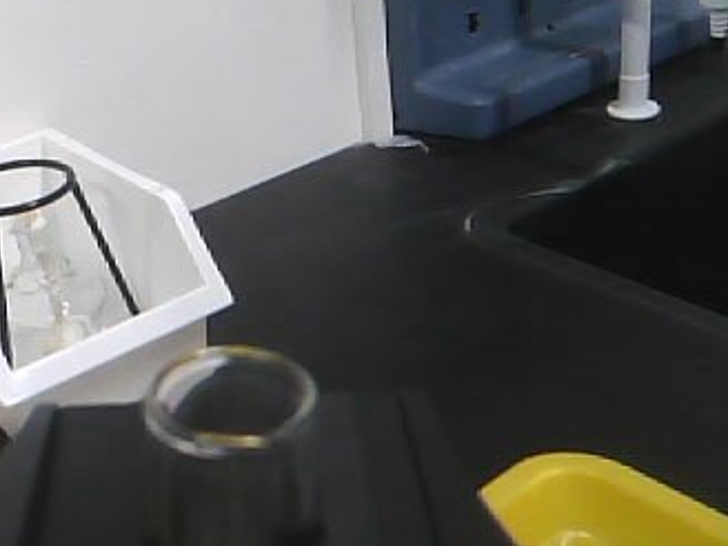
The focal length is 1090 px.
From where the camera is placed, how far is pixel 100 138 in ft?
2.73

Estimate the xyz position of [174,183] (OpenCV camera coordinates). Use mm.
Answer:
(-156, -74, 894)

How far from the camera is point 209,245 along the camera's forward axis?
855 millimetres

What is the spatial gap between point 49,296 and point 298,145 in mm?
338

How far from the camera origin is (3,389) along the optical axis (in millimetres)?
581

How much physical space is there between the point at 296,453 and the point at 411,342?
62.0 centimetres

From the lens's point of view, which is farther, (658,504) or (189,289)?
(189,289)

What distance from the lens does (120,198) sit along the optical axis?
70.3cm

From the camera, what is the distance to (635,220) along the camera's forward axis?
951 millimetres

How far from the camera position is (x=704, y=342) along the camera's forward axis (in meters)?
0.69

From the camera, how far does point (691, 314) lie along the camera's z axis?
0.72 m

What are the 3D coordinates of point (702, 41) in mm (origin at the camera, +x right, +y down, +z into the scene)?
(331, -231, 1129)

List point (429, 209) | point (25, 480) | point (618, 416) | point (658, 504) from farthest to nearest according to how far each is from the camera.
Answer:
point (429, 209) → point (618, 416) → point (658, 504) → point (25, 480)

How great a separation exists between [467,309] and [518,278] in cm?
5.2

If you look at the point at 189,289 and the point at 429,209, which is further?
the point at 429,209

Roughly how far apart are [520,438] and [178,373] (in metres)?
0.53

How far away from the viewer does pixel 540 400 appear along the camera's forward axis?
653mm

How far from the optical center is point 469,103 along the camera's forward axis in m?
0.95

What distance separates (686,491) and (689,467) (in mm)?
19

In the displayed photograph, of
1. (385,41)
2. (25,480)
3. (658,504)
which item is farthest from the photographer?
(385,41)

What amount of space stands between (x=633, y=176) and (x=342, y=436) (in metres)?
0.86

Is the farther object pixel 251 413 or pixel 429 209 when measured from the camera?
pixel 429 209

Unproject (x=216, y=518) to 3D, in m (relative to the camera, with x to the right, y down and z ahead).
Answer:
(-0.013, 0.021, 0.095)
